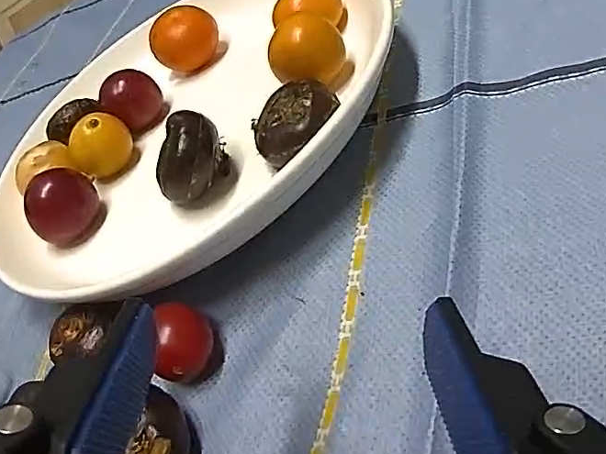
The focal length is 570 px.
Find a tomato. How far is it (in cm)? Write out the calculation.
Location: (184, 36)
Edge pixels: (161, 62), (209, 14)
Span in pixels = sqrt((209 - 161)^2 + (62 - 14)^2) = 68 px
Real span: about 4.3 cm
Depth = focal length * real span / span in pixels = 570 * 4.3 / 68 = 36.0 cm
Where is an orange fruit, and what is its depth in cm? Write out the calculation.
Location: (306, 48)
Edge pixels: (268, 45), (344, 51)
Span in pixels = sqrt((344 - 268)^2 + (51 - 45)^2) = 76 px
Real span: about 3.7 cm
Depth = focal length * real span / span in pixels = 570 * 3.7 / 76 = 27.8 cm
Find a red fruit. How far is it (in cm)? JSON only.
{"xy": [184, 334], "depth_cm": 19.4}
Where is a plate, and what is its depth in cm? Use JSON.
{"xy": [234, 82], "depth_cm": 32.7}
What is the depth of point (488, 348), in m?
0.159
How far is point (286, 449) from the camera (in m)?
0.166
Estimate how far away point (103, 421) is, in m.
0.081
